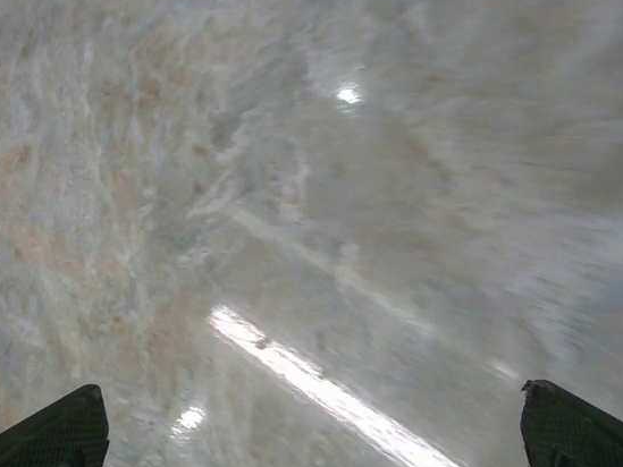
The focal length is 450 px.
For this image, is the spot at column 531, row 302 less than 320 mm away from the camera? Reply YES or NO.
YES
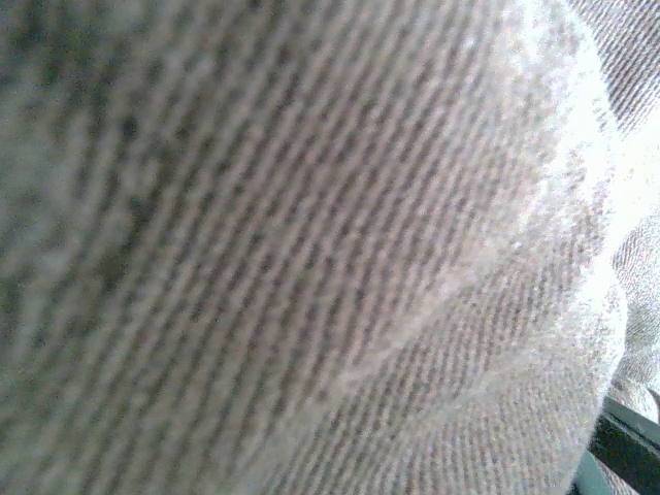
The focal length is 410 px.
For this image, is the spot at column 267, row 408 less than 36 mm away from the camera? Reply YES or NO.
NO
